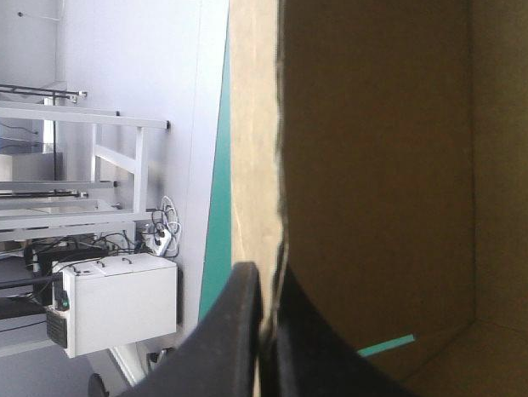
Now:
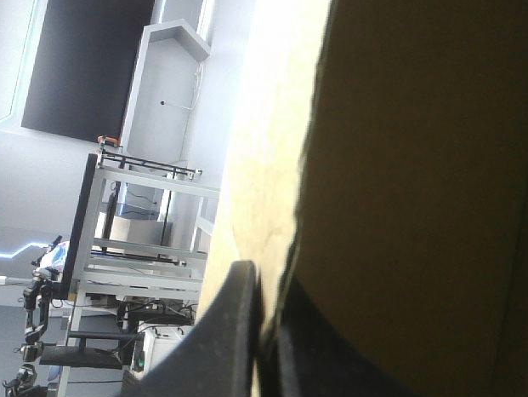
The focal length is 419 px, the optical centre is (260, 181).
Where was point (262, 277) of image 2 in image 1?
moved
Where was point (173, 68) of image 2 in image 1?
out of view
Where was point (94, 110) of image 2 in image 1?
out of view
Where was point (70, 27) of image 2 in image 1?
out of view
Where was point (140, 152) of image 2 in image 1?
[6, 77]
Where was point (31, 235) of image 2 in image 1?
out of view
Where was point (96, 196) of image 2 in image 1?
out of view
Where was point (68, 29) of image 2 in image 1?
out of view
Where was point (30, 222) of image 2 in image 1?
out of view
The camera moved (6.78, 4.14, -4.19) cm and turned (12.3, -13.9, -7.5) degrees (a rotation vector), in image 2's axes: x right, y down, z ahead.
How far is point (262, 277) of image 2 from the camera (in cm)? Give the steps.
In image 1: it moved, so can't triangulate
Depth ≈ 10.9 cm
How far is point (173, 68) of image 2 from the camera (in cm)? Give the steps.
In image 1: out of view, so can't triangulate
Depth ≈ 614.4 cm
